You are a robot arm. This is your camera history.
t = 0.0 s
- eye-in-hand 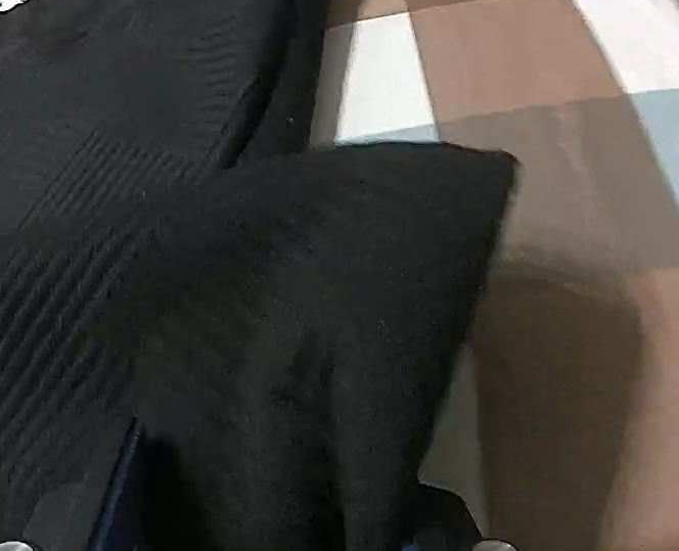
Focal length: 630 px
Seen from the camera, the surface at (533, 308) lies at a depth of fourteen centimetres.
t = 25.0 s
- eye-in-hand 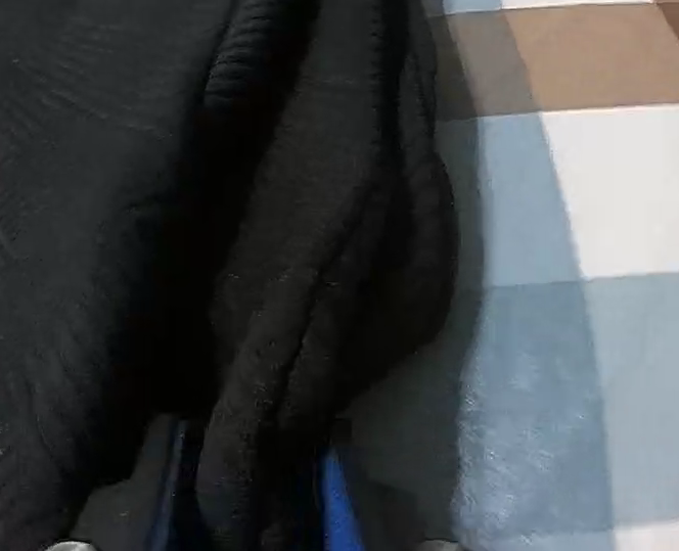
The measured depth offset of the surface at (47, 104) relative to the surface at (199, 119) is five centimetres.
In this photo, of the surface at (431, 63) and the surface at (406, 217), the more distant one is the surface at (431, 63).
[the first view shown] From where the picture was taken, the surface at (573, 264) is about fifteen centimetres away.
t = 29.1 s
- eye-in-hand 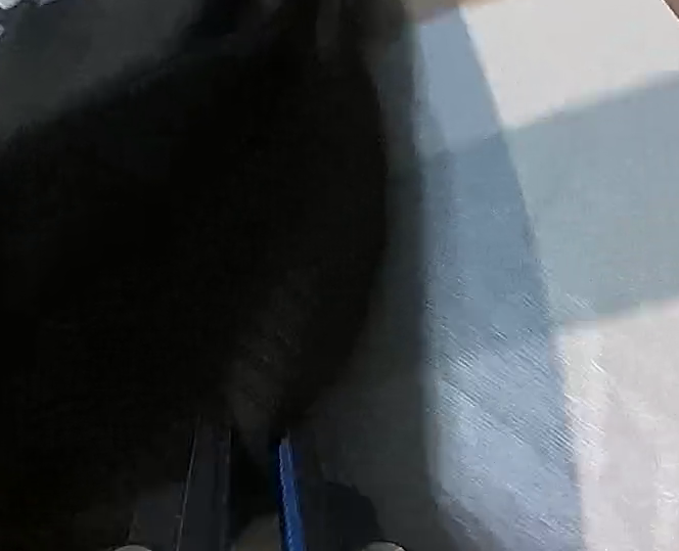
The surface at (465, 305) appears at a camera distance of fifteen centimetres.
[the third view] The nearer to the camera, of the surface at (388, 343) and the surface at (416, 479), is the surface at (416, 479).
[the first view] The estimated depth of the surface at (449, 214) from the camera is twelve centimetres.
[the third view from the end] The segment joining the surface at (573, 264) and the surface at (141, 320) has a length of ten centimetres.
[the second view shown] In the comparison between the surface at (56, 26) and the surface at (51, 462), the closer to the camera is the surface at (51, 462).
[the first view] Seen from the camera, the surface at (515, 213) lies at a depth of sixteen centimetres.
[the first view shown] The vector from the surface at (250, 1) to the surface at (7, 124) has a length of twelve centimetres.
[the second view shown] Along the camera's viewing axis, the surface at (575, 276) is fifteen centimetres out.
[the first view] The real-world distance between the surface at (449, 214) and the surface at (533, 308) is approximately four centimetres.
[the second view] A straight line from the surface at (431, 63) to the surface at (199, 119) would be eight centimetres long.
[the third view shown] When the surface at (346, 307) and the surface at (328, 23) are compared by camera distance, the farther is the surface at (328, 23).
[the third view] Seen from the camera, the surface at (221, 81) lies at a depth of sixteen centimetres.
